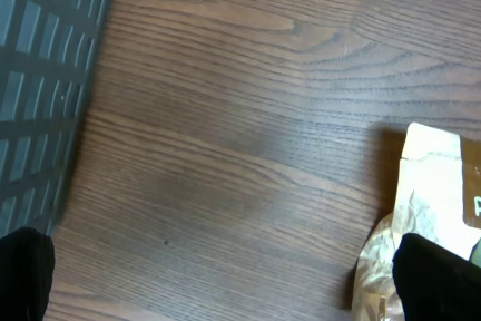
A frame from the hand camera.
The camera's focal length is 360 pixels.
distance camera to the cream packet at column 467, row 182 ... 255 millimeters
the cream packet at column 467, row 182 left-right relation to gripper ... right
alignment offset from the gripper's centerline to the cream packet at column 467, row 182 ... 177 millimeters to the right; 79 millimeters down
